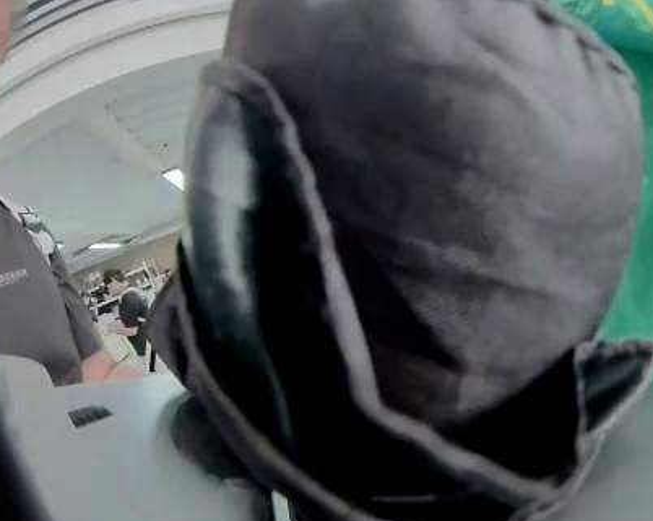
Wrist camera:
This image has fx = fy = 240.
Question: If you stretched a string from the spot at pixel (528, 275) straight to the spot at pixel (489, 393), how long would it be? Answer in cm.
Answer: 4.5 centimeters

Question: What's the range from the camera to the spot at pixel (507, 340)? Answer in cm.
Answer: 6.7 centimeters

Question: How far does the spot at pixel (489, 393) lie from the point of view of this shot? Answer in cm.
Answer: 7.1 centimeters

Question: Find the depth of the spot at pixel (531, 336). Answer in cm.
Answer: 6.5 centimeters

Question: At what distance from the camera does the spot at pixel (499, 401) appear? Answer in cm.
Answer: 7.0 centimeters

Question: between the spot at pixel (187, 41) and the spot at pixel (528, 275) which is further from camera
Answer: The spot at pixel (187, 41)

Question: Please report the distance between the lens and the spot at pixel (554, 301). Answer in cm.
Answer: 6.2 centimeters

